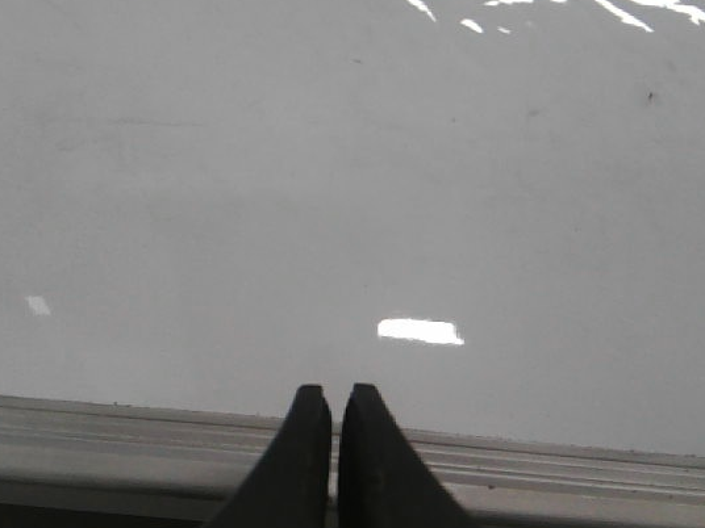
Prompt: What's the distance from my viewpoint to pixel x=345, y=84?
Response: 16.9cm.

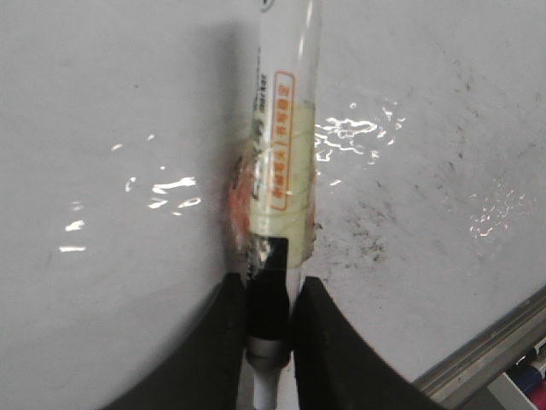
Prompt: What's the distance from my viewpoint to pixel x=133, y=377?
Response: 11.4cm.

